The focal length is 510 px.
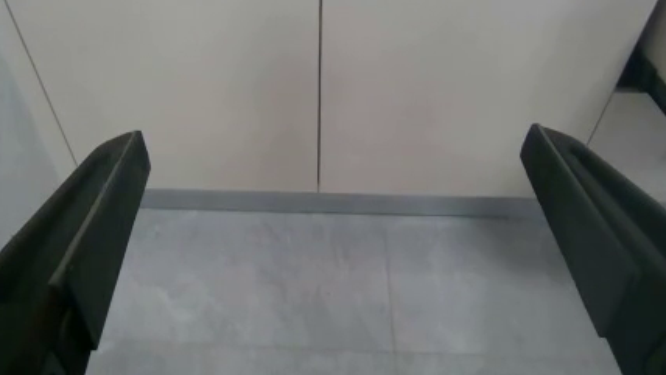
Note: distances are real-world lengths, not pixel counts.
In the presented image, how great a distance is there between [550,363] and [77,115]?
2.779ft

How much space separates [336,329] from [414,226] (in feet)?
0.857

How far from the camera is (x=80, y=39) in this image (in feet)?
2.153

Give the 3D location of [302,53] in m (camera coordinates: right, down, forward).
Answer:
(-0.044, -0.185, 0.685)

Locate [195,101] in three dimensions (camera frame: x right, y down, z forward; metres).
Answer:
(-0.210, -0.130, 0.740)

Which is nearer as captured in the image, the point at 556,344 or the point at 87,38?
the point at 87,38

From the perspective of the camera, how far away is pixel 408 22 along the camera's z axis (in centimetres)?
65.4

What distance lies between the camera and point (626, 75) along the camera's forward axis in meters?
0.728

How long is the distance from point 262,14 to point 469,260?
1.909ft

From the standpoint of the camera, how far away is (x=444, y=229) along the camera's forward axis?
98.8 centimetres

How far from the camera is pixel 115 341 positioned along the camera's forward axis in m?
0.816

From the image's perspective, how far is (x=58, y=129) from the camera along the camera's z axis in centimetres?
77.2

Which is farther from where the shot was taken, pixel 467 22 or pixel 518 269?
pixel 518 269

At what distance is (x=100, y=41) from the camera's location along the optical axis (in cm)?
66.0

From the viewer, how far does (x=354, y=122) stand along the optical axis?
0.781 meters

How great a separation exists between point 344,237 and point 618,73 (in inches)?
20.51

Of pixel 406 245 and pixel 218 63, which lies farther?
pixel 406 245

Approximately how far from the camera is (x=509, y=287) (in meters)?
0.913

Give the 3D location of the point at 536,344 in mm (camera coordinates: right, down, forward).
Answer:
(329, 256, 846)

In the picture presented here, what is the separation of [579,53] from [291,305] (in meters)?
0.592

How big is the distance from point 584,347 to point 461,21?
56.9 cm
